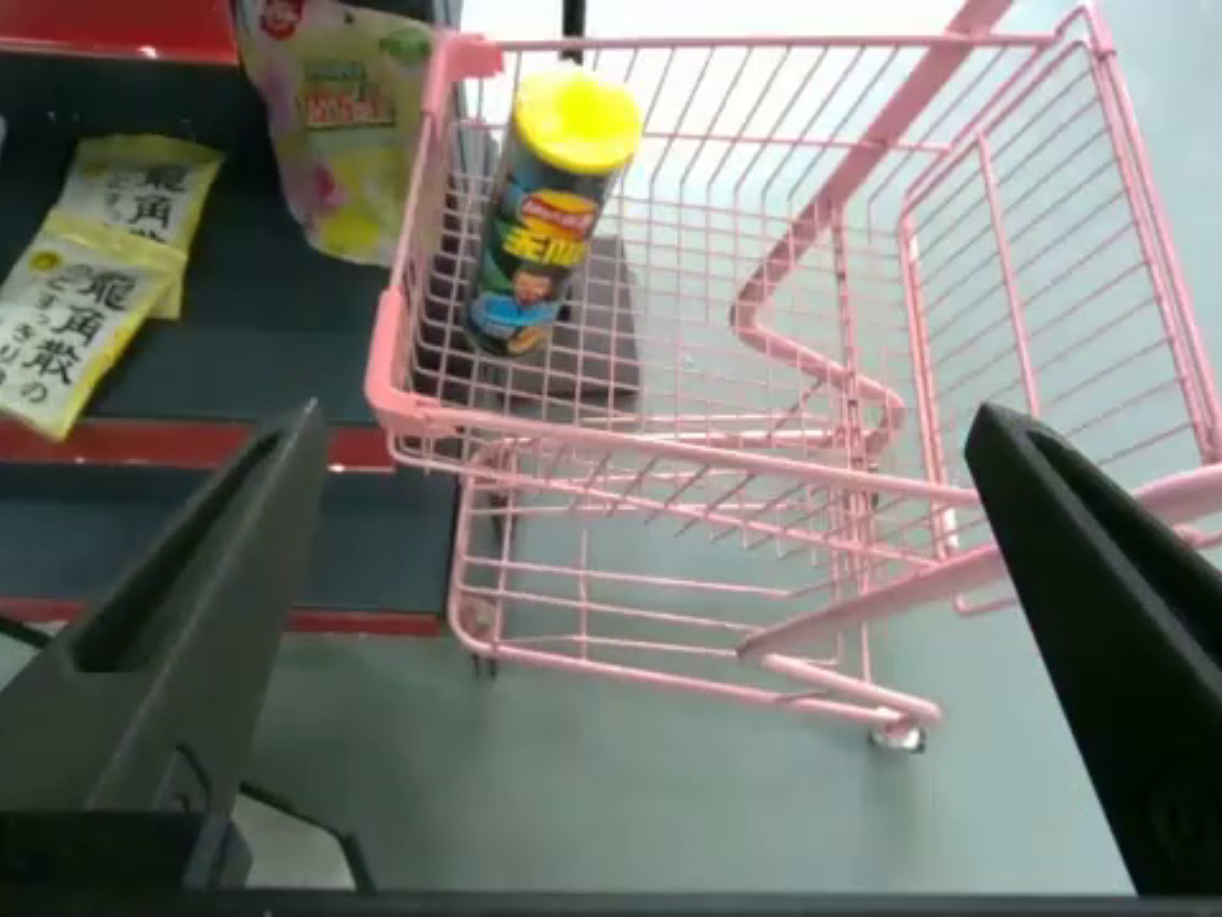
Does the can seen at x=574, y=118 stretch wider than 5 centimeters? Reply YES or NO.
YES
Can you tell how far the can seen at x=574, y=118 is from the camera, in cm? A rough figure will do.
43
